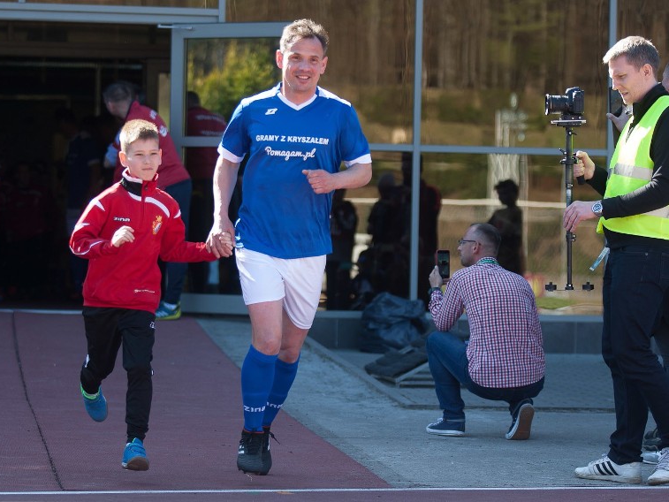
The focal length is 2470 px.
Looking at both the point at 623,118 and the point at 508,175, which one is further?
the point at 508,175

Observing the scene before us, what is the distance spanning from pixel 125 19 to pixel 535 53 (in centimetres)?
399

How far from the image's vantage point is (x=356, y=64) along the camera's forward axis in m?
22.7

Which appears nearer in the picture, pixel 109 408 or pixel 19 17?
pixel 109 408

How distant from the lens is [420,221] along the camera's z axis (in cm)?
2303

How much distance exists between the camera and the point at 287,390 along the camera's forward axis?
11445 mm

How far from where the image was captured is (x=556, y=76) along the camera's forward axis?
76.5ft

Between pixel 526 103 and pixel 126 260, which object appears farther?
pixel 526 103

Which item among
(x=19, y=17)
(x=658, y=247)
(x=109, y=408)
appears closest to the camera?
(x=658, y=247)

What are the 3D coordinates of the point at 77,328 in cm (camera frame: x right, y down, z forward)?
(-211, 63, 2030)

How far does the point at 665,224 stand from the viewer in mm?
10983

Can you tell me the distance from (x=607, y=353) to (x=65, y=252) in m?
19.2

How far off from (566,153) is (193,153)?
10.5m

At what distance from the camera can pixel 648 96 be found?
1102cm

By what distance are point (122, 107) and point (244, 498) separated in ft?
31.9

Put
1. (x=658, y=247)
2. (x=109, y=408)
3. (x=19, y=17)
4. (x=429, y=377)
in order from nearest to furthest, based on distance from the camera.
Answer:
(x=658, y=247) < (x=109, y=408) < (x=429, y=377) < (x=19, y=17)

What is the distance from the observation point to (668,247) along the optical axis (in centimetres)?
1099

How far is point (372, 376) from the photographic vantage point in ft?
60.0

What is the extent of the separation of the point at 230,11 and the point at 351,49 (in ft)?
4.12

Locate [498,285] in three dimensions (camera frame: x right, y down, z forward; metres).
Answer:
(0.92, 0.19, 13.79)

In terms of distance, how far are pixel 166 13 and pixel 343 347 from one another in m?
3.47

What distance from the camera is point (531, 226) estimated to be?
2332 centimetres

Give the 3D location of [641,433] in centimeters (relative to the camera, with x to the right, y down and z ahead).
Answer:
(139, 83, 1123)
